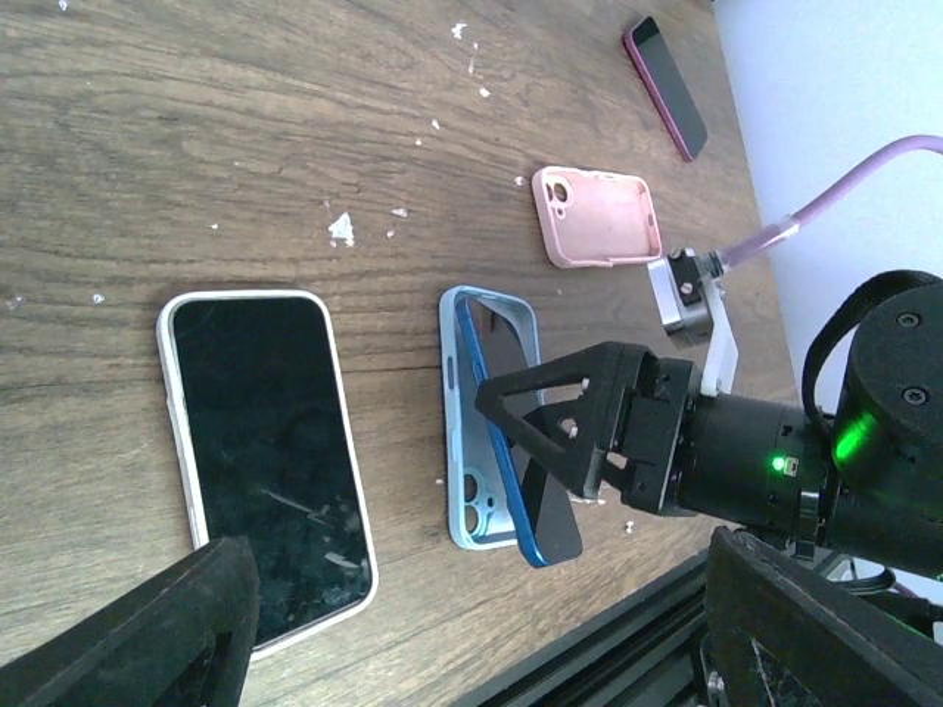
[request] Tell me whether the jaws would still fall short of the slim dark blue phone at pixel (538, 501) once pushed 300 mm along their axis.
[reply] No.
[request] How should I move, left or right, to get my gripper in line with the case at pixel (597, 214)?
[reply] Going by the photo, right.
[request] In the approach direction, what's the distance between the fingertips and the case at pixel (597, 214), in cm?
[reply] Around 41 cm to go.
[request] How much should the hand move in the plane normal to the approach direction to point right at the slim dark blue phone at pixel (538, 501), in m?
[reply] You'd move 0.03 m right and 0.11 m down.
